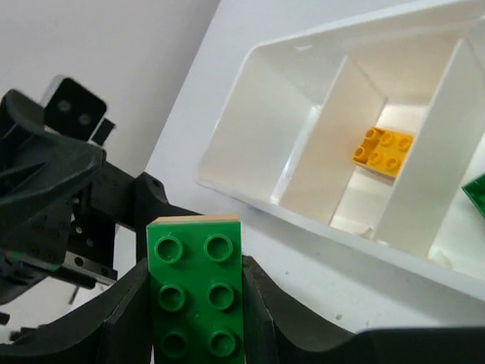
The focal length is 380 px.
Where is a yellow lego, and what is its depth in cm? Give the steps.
Pixel: (380, 153)
Opposite edges: (374, 170), (389, 130)
Span in pixels = √((389 − 374)² + (170 − 130)²) = 43 px
True span ≈ 3.1 cm
Distance = focal length × true span ÷ span in pixels = 380 × 3.1 ÷ 43 = 27.4 cm
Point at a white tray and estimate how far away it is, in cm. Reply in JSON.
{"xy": [425, 70], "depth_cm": 25.3}
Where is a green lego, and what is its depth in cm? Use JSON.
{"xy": [195, 265], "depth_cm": 12.6}
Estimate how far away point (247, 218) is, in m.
0.421
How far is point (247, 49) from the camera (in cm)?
56.1
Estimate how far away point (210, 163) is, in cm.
35.7
